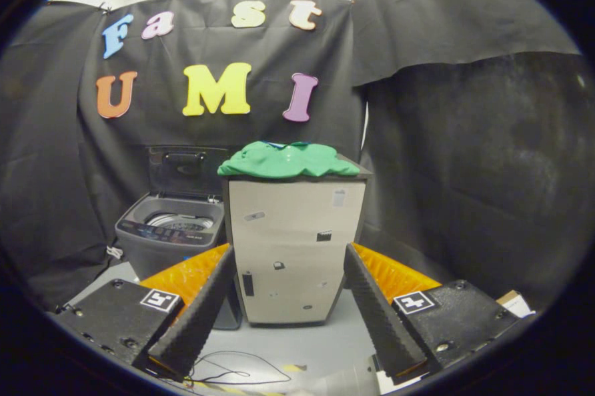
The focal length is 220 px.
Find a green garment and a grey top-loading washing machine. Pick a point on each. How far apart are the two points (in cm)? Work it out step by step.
Green garment: pixel (288, 160), depth ≈ 59.1 cm
Grey top-loading washing machine: pixel (171, 235), depth ≈ 56.7 cm
Offset across the image ≈ 44.5 cm
Depth offset = 59.1 - 56.7 = 2.4 cm
Straight-line distance = sqrt(offset across the image^2 + depth offset^2) = sqrt(44.5^2 + 2.4^2) = 44.6 cm
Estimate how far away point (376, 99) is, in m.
0.985
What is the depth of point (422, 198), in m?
0.732
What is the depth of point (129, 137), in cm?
98.4
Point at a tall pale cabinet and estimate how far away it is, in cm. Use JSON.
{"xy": [293, 249], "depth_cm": 61.4}
